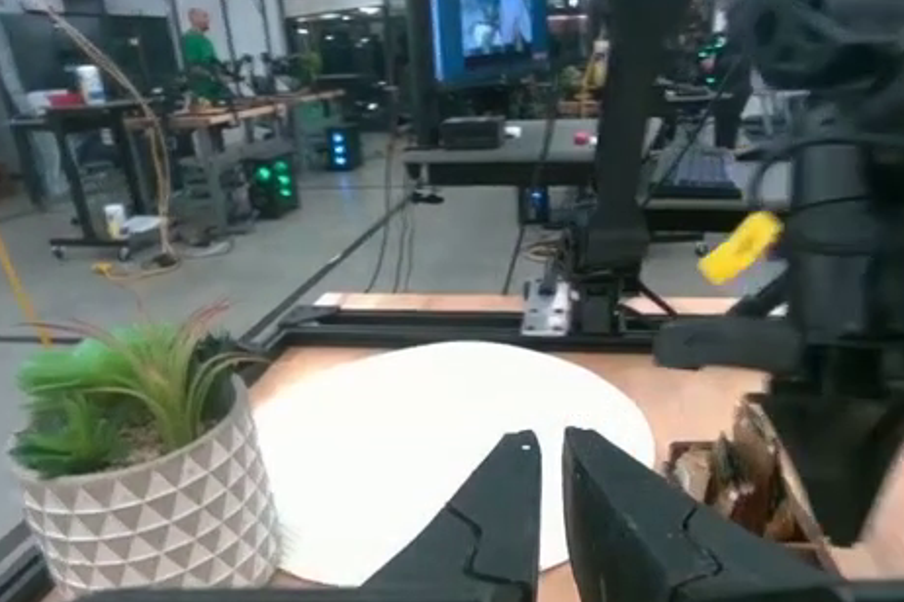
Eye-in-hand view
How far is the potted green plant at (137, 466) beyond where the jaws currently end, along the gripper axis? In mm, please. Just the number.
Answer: 184
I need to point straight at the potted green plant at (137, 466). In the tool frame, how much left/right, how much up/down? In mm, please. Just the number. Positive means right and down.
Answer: (-189, 119)
